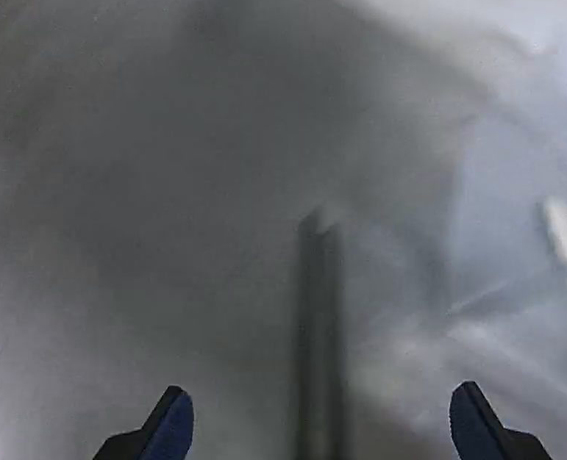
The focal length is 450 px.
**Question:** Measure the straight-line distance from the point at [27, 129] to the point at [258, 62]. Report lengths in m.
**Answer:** 0.180 m.

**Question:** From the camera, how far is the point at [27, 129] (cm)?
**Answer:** 24.3 cm.

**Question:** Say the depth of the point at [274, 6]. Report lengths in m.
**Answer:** 0.384 m.

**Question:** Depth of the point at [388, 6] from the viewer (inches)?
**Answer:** 17.1 in.

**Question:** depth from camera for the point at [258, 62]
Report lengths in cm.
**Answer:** 34.0 cm.

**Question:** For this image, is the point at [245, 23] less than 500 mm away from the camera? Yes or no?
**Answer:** Yes.

